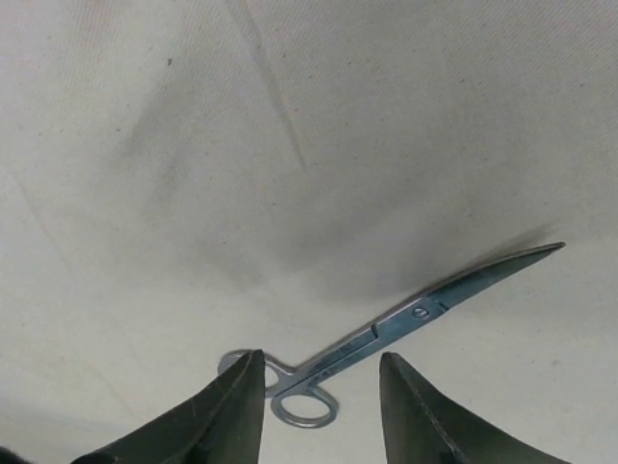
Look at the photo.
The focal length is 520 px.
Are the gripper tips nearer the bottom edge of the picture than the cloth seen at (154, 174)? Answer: Yes.
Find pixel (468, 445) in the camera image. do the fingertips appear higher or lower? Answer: Higher.
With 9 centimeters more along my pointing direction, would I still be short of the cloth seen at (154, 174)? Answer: No.
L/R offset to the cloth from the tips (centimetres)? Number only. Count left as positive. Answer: 4.6
